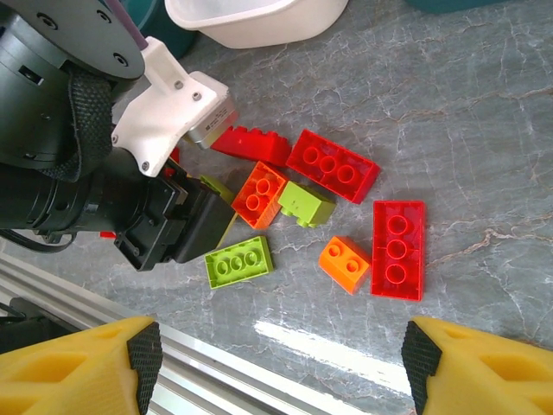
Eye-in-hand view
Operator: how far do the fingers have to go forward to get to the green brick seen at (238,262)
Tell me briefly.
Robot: 7.0 inches or so.
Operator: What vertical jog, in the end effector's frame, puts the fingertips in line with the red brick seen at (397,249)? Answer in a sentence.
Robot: The gripper's vertical error to the red brick seen at (397,249), expressed in its own frame, is 2.0 inches down.
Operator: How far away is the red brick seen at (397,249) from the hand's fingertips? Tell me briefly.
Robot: About 5.9 inches straight-line.
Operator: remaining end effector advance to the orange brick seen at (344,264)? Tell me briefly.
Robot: Roughly 4.7 inches.
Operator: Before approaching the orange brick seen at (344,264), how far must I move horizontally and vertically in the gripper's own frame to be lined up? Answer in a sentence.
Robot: You'd move 1.7 inches right and 2.5 inches down.
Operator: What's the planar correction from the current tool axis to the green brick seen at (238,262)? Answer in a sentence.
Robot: It's 1.4 inches left and 4.1 inches down in the gripper's frame.
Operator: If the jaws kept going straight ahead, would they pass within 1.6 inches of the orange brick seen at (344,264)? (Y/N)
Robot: N
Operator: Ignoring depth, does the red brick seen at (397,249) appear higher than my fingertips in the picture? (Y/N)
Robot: Y.
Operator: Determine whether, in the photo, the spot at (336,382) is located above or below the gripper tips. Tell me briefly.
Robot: The spot at (336,382) appears below the gripper tips in the photo.
